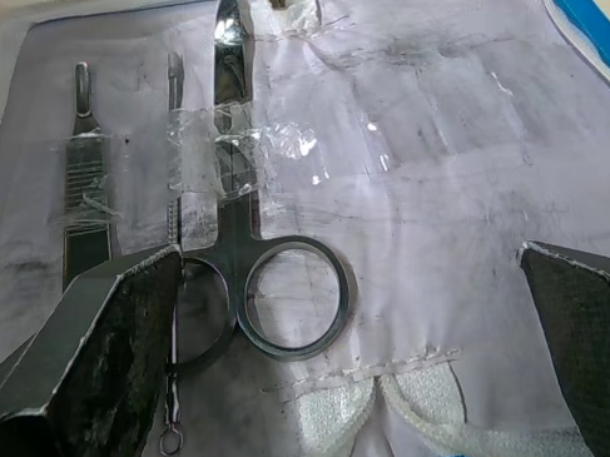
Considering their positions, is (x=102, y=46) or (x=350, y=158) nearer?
(x=350, y=158)

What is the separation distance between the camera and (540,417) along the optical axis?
0.083 m

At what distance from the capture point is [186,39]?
0.150 m

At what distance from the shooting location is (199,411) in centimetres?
8.8

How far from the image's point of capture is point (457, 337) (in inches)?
3.62

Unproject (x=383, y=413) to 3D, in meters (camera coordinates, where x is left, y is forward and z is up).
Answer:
(-0.014, 0.085, -0.032)

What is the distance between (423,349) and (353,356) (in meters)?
0.013

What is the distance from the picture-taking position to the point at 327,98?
12.9cm

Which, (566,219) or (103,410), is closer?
(103,410)

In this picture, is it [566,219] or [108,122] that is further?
[108,122]

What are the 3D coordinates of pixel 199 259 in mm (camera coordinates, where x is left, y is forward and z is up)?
(23, 104, -7)

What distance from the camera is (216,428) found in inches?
3.41

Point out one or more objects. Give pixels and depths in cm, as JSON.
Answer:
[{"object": "scissors", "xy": [239, 220], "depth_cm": 11.0}]

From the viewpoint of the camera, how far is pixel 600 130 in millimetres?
117

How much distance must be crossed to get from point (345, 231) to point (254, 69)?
0.193 feet

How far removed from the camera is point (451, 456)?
0.080m

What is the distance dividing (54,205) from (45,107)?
0.040 metres

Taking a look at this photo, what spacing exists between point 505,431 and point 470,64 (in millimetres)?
95
